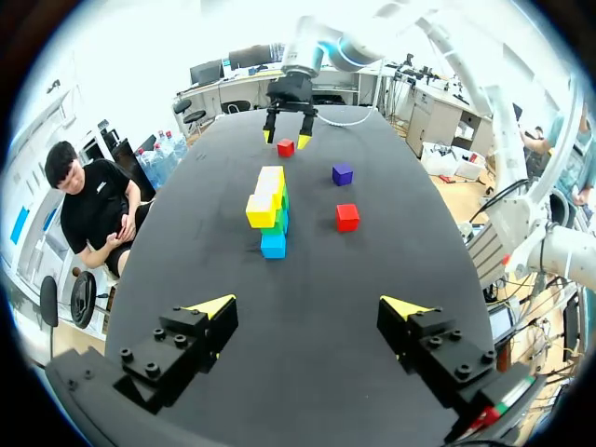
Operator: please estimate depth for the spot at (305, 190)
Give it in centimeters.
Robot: 37.5 centimeters
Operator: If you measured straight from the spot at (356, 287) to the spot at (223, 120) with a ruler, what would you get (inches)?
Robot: 31.2 inches
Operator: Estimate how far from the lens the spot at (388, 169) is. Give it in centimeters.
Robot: 41.7 centimeters
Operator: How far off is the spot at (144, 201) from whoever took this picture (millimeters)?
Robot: 1462 millimeters
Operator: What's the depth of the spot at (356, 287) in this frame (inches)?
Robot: 10.0 inches
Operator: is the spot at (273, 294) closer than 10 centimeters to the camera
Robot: no
